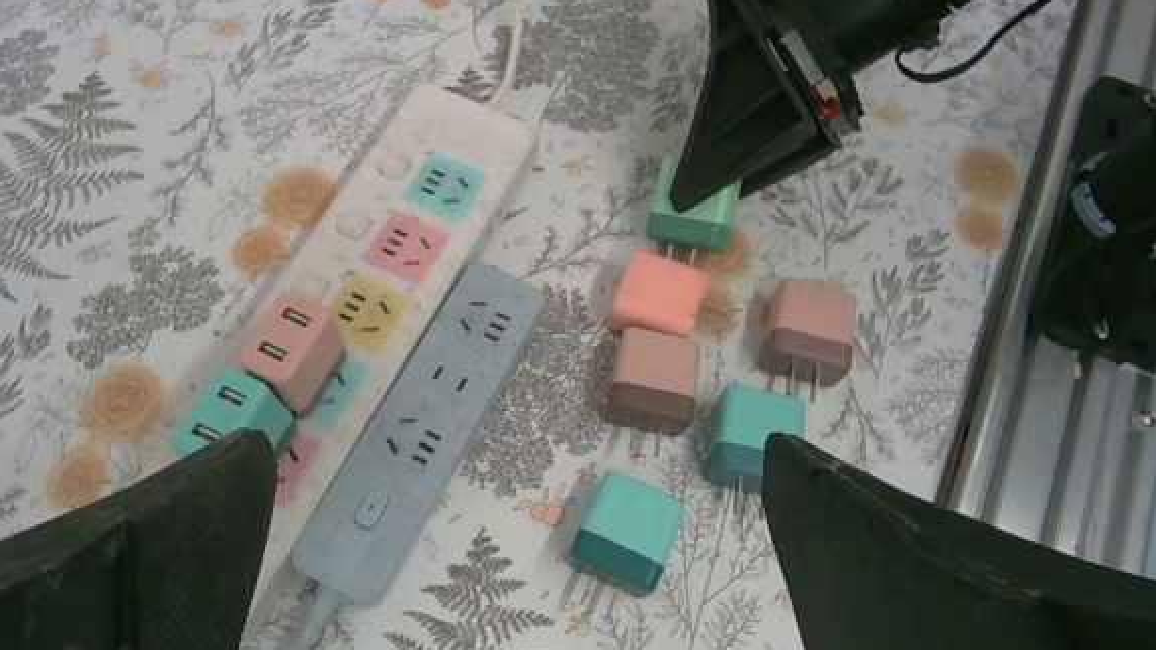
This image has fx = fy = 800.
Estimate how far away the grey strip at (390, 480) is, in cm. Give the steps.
Real size ≈ 17.4 cm
Edge pixels: (326, 590), (511, 276)
Size in the image = √((511 − 326)² + (590 − 276)²) = 364 px
Depth = focal length × real size ÷ size in the image = 800 × 17.4 ÷ 364 = 38.2 cm
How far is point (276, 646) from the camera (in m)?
0.356
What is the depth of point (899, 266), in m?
0.448
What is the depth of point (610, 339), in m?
0.423
